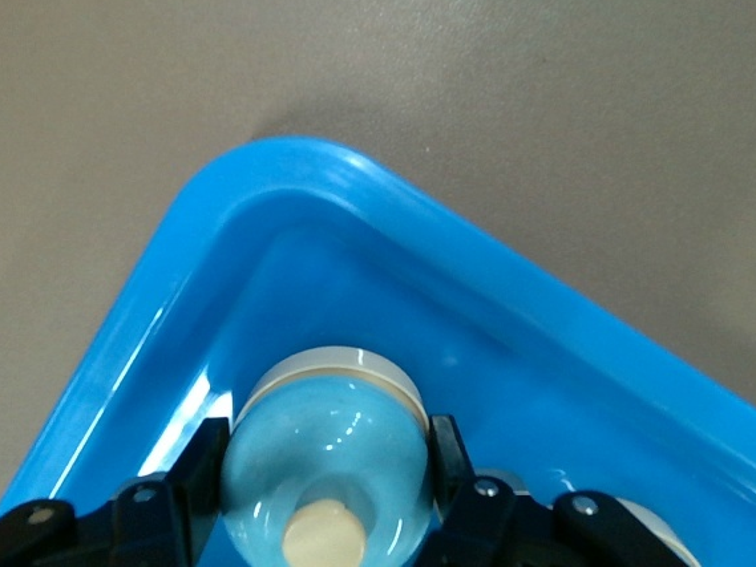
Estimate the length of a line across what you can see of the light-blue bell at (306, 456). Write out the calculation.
Actual size ≈ 5.3 cm
Edges: (225, 456), (428, 456)
Apparent size = 428 - 225 = 203 px
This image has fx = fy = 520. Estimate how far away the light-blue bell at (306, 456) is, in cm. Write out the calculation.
Depth = focal length × actual size / apparent size = 520 × 5.3 / 203 = 13.6 cm
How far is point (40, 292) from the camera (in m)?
0.163
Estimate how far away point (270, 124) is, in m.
0.155
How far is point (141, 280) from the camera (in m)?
0.127
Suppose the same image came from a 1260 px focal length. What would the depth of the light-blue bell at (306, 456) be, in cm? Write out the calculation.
Depth = focal length × actual size / apparent size = 1260 × 5.3 / 203 = 32.9 cm
